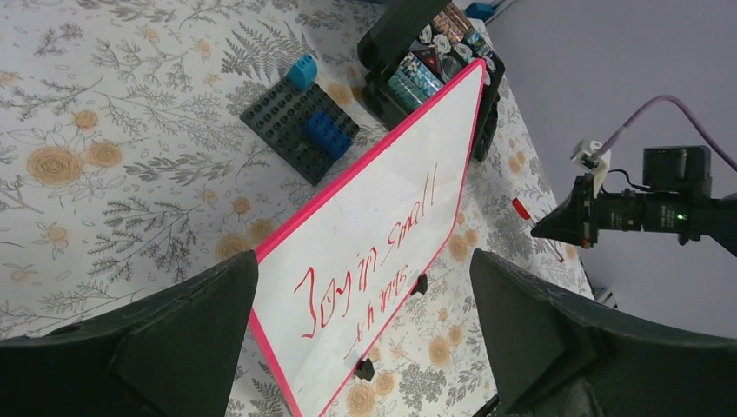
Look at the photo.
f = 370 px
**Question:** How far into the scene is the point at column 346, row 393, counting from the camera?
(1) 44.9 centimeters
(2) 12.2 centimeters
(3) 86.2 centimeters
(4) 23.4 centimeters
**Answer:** (1)

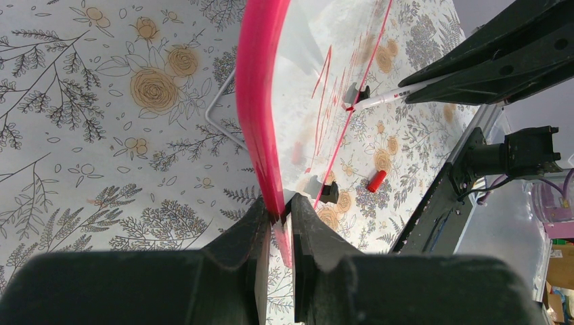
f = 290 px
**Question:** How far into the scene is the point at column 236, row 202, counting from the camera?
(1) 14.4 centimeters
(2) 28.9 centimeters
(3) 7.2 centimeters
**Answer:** (2)

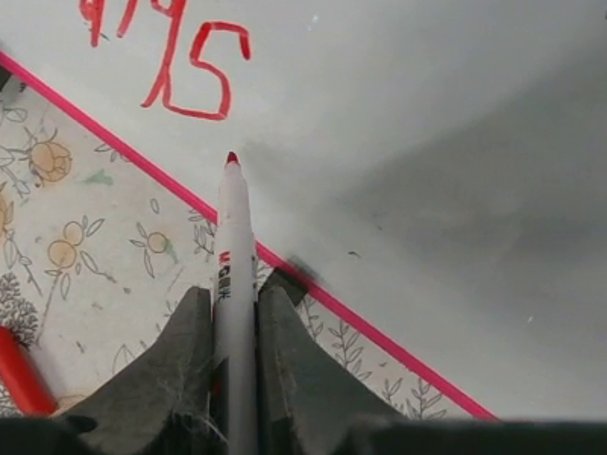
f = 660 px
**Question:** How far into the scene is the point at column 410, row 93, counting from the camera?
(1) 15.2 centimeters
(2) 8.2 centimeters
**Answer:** (1)

